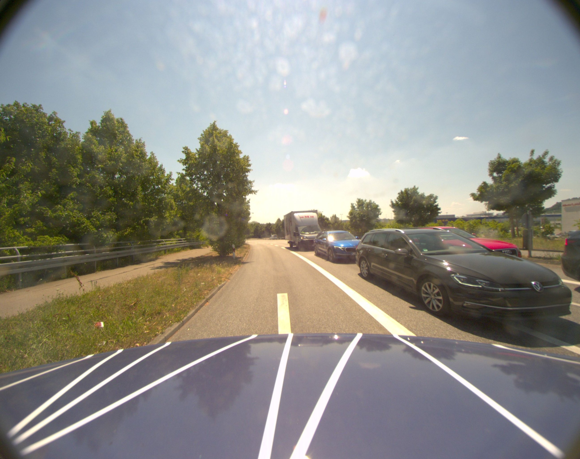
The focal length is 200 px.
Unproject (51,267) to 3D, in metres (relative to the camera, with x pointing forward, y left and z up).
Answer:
(6.83, 8.03, -1.18)

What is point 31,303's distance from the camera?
4.94 metres

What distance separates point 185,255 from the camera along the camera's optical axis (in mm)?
15580

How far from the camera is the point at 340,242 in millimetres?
9971

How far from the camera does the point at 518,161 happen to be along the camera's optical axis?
1915 cm

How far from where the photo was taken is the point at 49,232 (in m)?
7.16

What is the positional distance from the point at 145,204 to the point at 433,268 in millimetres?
14087

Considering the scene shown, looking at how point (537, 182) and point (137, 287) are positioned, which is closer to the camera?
point (137, 287)

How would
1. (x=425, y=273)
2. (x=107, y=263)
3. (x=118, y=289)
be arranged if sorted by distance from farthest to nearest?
(x=107, y=263)
(x=118, y=289)
(x=425, y=273)

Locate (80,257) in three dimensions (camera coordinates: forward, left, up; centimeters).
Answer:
(864, 895, -110)

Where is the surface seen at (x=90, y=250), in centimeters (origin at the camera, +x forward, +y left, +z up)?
(885, 874, -82)

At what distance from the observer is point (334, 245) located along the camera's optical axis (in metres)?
9.56

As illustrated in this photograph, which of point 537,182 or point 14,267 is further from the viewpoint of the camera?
point 537,182

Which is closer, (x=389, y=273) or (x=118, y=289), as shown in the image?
(x=389, y=273)

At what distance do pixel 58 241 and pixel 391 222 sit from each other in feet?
203

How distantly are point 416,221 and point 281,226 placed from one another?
48.6 meters

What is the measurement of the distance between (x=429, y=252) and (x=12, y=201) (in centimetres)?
1284

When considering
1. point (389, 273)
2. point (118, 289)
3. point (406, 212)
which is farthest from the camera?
point (406, 212)

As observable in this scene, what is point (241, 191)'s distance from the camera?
12420 mm

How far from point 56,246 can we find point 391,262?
412 inches

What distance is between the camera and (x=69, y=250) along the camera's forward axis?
8012 millimetres

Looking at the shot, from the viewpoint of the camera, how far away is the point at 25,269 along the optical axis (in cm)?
604

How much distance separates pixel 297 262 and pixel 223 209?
5458mm
